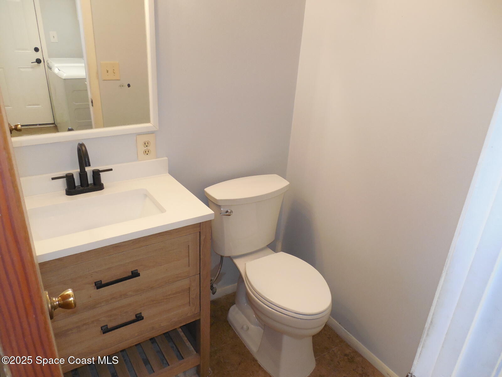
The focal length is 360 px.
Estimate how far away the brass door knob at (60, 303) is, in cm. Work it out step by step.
Edge pixels: (47, 305), (75, 300)
Real span ≈ 6.5 cm
Span in pixels = √((75 - 47)² + (305 - 300)²) = 28 px
Distance = focal length × real span / span in pixels = 360 × 6.5 / 28 = 83.6 cm
